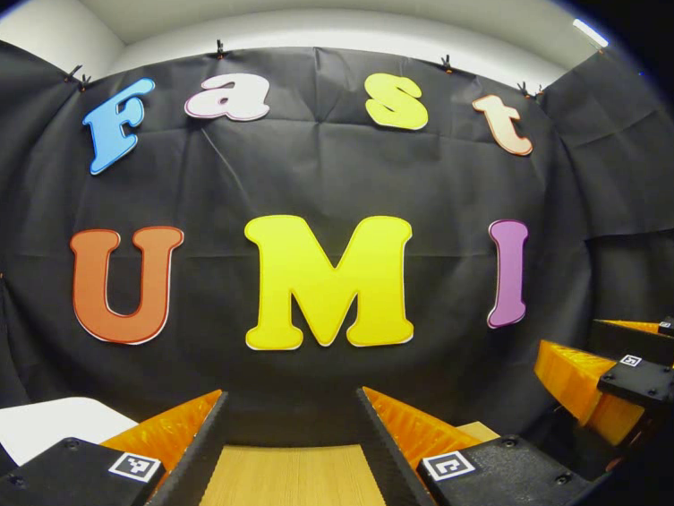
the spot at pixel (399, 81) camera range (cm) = 68.3
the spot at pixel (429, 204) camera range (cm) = 61.1
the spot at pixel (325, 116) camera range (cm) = 63.5
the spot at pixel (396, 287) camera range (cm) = 57.0
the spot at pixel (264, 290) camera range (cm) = 53.4
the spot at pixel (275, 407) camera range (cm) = 50.0
